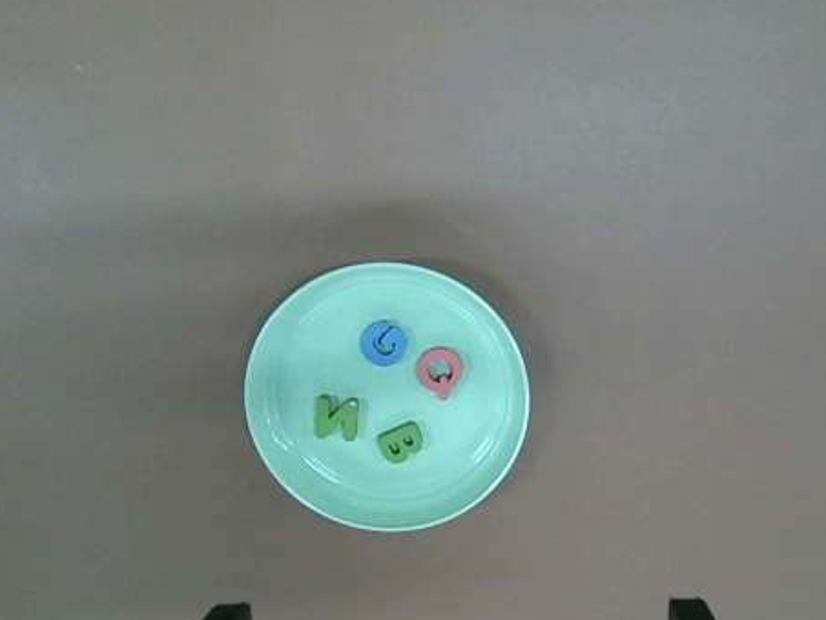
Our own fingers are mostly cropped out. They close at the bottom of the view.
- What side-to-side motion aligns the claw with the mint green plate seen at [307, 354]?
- Roughly 0.129 m left.
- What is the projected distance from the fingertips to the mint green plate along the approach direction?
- Still 0.347 m.
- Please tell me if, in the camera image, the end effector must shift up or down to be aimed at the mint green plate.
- That's a move up.
